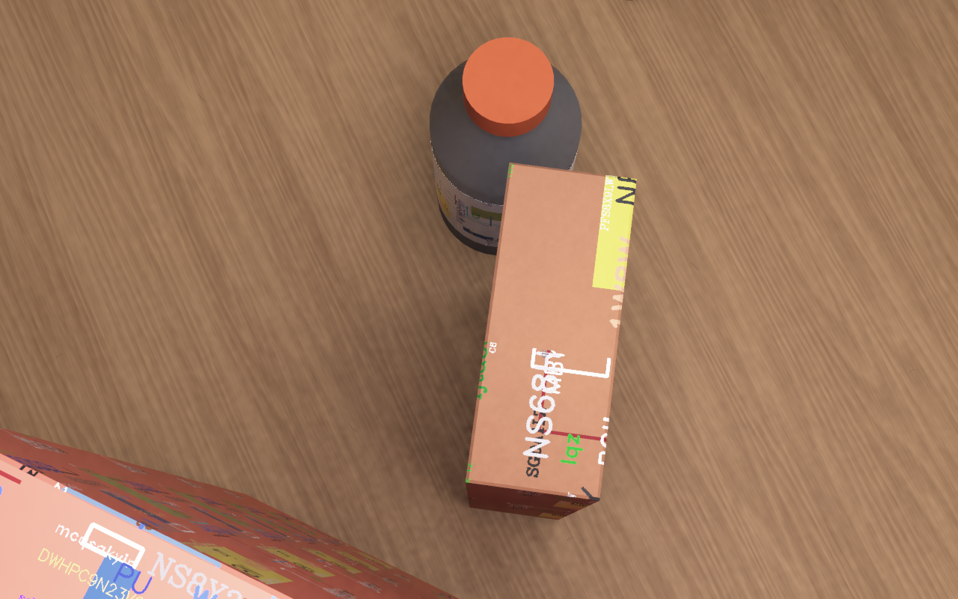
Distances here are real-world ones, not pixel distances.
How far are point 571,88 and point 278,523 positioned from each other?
0.183m

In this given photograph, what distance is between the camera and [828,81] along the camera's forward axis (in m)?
0.545

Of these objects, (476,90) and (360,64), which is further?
(360,64)

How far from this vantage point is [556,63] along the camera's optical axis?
0.547m

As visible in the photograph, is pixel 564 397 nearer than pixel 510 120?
Yes

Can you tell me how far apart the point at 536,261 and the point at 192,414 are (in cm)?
22.3

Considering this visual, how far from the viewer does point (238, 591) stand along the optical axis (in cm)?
19.1

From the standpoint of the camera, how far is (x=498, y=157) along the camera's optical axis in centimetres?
42.7

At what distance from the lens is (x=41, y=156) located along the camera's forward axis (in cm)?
53.8

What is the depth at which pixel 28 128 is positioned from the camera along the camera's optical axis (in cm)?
54.0

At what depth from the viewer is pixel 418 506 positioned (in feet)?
1.665

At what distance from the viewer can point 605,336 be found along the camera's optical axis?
1.123ft

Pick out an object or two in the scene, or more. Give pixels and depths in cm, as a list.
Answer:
- bottle (498, 132): 41.4 cm

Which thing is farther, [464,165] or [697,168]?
[697,168]

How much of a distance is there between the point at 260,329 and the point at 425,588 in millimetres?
142

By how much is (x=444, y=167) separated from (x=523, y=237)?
0.104 m

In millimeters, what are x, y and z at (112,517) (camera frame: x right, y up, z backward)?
(-57, -34, -194)

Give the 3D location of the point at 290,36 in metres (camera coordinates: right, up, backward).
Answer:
(-0.083, 0.116, -0.549)
